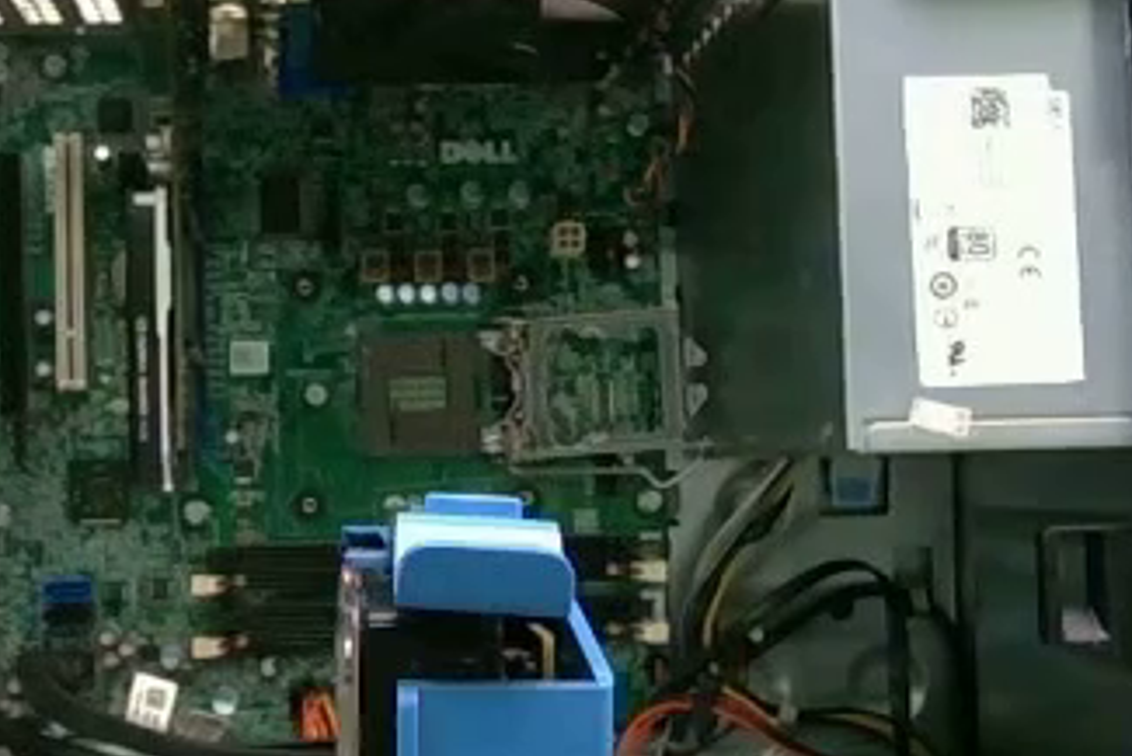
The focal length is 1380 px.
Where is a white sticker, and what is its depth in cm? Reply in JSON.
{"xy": [983, 137], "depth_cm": 34.3}
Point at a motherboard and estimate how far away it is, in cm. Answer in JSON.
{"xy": [273, 304], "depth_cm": 47.4}
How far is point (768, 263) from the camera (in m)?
0.40
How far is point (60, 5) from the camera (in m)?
0.44
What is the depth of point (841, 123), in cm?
34.2
